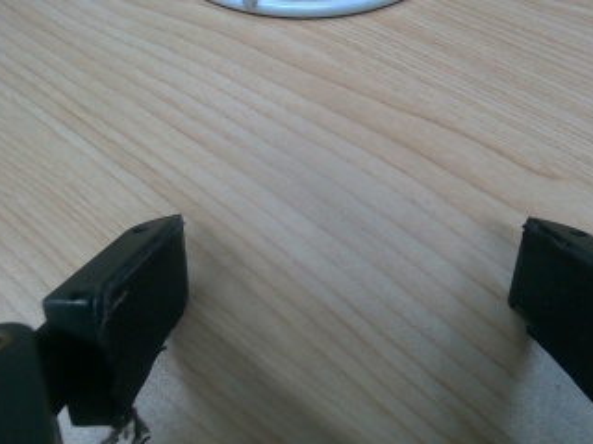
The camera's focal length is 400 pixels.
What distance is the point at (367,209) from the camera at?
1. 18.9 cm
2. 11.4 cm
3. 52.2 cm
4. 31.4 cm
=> 2.
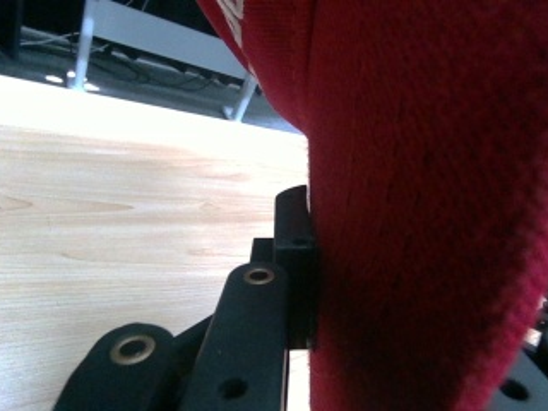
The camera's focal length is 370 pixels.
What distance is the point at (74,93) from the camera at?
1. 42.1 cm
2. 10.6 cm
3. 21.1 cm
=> 1.
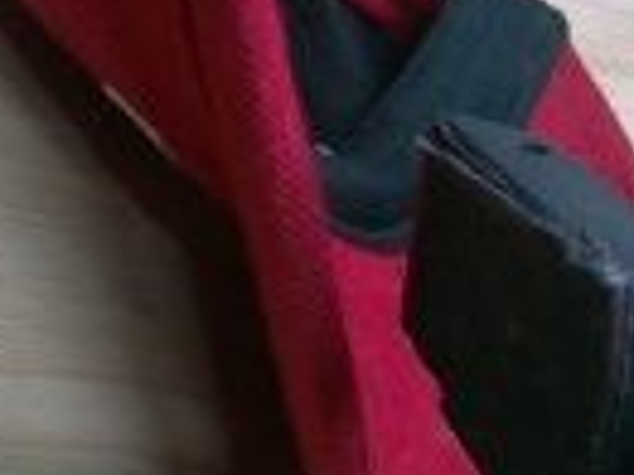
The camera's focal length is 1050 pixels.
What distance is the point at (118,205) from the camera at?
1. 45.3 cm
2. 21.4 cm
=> 2.
